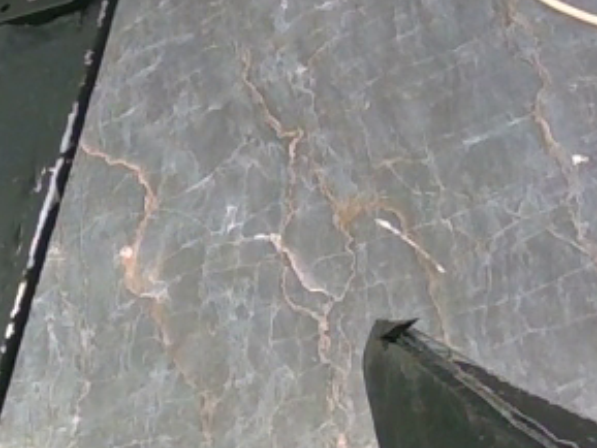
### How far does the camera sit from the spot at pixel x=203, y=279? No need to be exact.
Approx. 340 mm

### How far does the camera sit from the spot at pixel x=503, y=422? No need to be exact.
Approx. 104 mm

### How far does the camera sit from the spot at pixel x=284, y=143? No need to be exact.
Approx. 364 mm

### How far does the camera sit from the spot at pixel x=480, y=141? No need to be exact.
Approx. 329 mm

